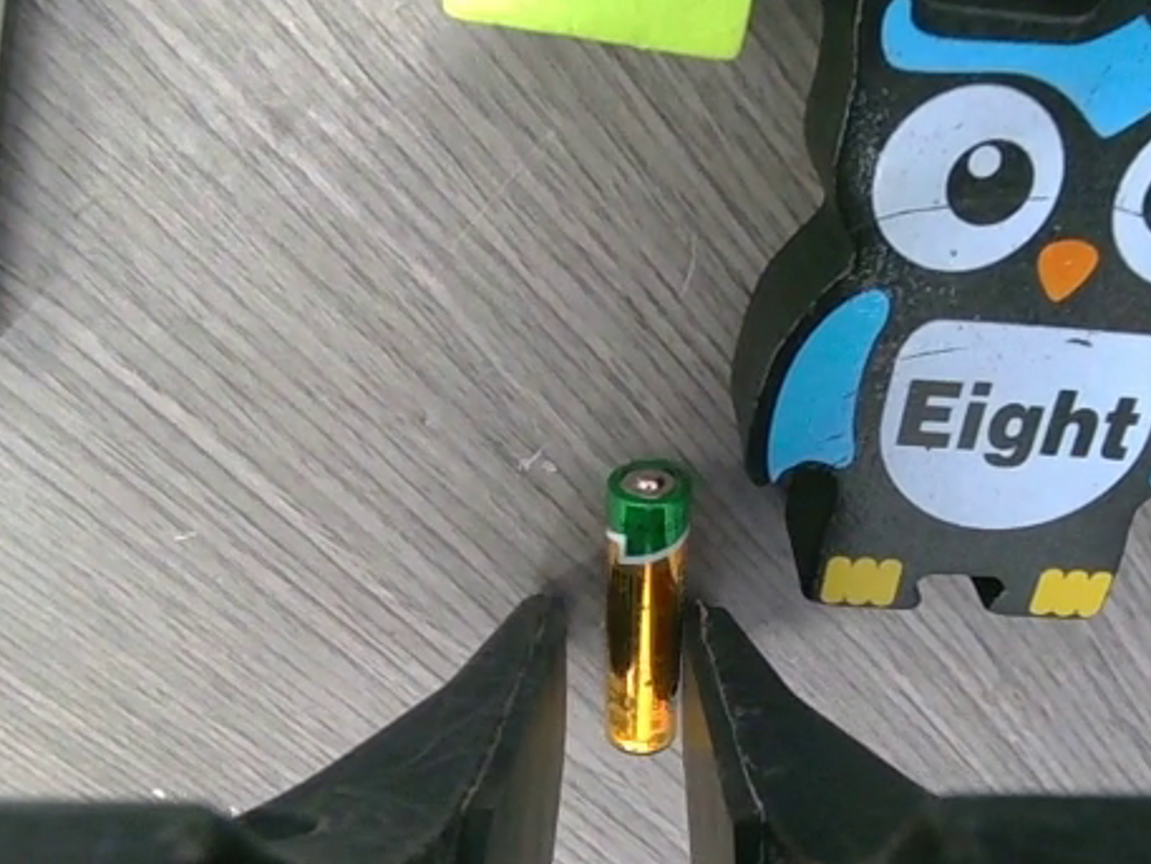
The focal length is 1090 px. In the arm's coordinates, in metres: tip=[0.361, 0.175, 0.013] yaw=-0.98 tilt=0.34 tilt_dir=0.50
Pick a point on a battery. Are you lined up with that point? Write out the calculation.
Battery: pixel (648, 487)
Going straight down, the gripper lands at: (621, 615)
Error right in the picture ≈ 0.003 m
Error up in the picture ≈ 0.023 m
Picture right, in the arm's axes = (cos(yaw), sin(yaw)) = (cos(-0.98), sin(-0.98)) = (0.557, -0.830)
Picture up, in the arm's axes = (-sin(yaw), cos(yaw)) = (0.830, 0.557)
Move = error right × picture right + error up × picture up = 0.003 × (0.557, -0.830) + 0.023 × (0.830, 0.557) = (0.021, 0.010) m
New position = tip + move = (0.361, 0.175) + (0.021, 0.010) = (0.382, 0.185) m
Distance to move = √(0.021² + 0.010²) = 0.023 m
Lined up (within 0.02 m)? 0.023 ≥ 0.02, so no
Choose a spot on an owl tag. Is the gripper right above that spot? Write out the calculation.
Owl tag: pixel (1079, 137)
Going straight down, the gripper lands at: (621, 615)
Error right in the picture ≈ 0.041 m
Error up in the picture ≈ 0.069 m
Picture right, in the arm's axes = (cos(yaw), sin(yaw)) = (cos(-0.98), sin(-0.98)) = (0.557, -0.830)
Picture up, in the arm's axes = (-sin(yaw), cos(yaw)) = (0.830, 0.557)
Move = error right × picture right + error up × picture up = 0.041 × (0.557, -0.830) + 0.069 × (0.830, 0.557) = (0.080, 0.004) m
New position = tip + move = (0.361, 0.175) + (0.080, 0.004) = (0.441, 0.179) m
Distance to move = √(0.080² + 0.004²) = 0.080 m
Lined up (within 0.02 m)? 0.080 ≥ 0.02, so no
